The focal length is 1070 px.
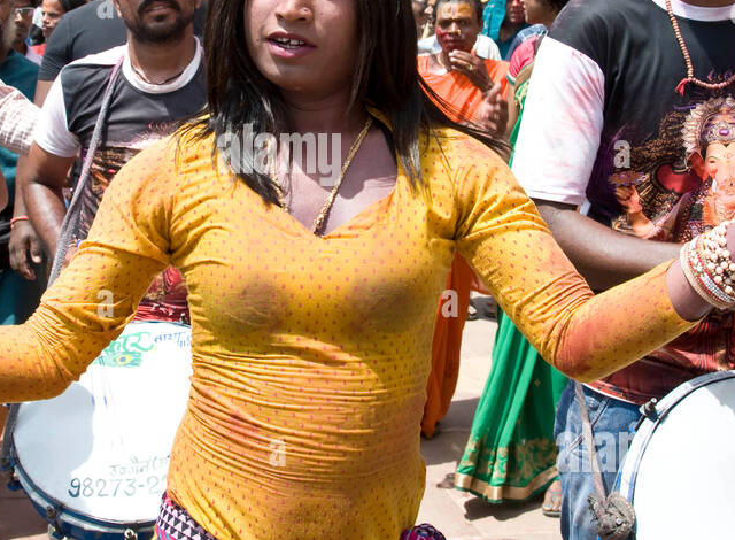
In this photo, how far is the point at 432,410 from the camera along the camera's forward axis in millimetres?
5291

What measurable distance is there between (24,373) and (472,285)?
14.4 ft

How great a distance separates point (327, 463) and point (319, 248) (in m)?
0.34

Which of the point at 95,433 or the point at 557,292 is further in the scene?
the point at 95,433

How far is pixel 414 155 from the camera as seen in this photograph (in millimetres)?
1780

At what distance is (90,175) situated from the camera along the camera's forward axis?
3.24 m

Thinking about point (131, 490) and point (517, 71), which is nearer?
point (131, 490)

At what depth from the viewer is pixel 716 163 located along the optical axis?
8.21 ft

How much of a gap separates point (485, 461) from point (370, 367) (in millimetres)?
3126

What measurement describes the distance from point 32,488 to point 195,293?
3.90ft

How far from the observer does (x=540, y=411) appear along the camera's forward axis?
471 cm

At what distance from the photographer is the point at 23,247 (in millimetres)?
3908

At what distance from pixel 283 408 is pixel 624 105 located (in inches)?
48.8

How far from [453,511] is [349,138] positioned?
314 cm

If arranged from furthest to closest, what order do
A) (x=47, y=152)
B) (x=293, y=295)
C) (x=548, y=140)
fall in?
(x=47, y=152), (x=548, y=140), (x=293, y=295)

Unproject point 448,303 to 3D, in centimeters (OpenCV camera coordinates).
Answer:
(37, 15, 502)

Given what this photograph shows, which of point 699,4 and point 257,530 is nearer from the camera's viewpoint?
point 257,530

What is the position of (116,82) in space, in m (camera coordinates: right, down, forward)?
(-0.81, -0.60, 3.35)

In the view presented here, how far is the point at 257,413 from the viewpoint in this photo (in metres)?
1.72

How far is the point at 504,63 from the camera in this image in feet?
19.7

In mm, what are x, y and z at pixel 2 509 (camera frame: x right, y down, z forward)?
(-1578, 1037, 4564)

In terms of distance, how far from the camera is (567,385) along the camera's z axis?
2880 mm

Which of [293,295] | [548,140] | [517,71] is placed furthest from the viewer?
[517,71]
